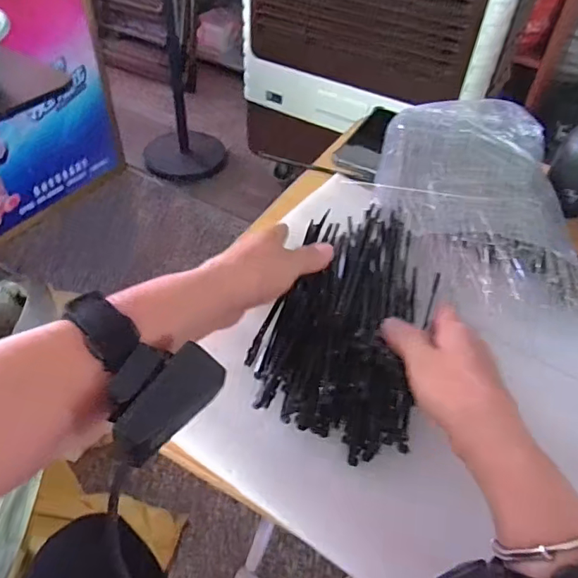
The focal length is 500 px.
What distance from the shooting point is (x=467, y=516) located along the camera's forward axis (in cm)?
33.7

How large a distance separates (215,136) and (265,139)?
0.58 metres

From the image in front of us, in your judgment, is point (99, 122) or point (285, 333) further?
point (99, 122)

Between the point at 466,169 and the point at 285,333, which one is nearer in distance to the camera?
the point at 285,333

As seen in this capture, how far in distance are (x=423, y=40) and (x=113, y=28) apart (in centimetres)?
172.1

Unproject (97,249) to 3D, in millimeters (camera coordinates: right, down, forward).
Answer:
(-611, -127, 1590)

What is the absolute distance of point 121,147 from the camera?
1.78m

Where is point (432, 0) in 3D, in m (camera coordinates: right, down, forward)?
(0.334, -0.673, 1.160)

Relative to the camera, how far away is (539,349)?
0.44m

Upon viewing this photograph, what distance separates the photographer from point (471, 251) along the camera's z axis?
0.48 m

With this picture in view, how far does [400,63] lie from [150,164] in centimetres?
97.7

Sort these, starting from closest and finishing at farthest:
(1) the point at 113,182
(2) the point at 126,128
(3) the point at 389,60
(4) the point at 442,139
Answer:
(4) the point at 442,139 → (3) the point at 389,60 → (1) the point at 113,182 → (2) the point at 126,128

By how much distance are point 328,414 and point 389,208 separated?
0.25 m

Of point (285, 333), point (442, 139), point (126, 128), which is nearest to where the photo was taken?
point (285, 333)

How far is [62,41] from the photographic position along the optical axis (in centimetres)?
142.9

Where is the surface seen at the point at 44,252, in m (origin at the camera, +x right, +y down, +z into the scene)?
(-0.749, -0.111, 1.527)

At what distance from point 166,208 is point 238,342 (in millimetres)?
1417

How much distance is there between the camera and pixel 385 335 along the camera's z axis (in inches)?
14.59

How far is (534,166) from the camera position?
0.59 m

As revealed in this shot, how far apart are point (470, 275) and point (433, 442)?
170 mm

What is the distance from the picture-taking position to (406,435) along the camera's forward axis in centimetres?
37.2

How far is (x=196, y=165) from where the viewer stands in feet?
6.19

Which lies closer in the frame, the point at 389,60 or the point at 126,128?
the point at 389,60
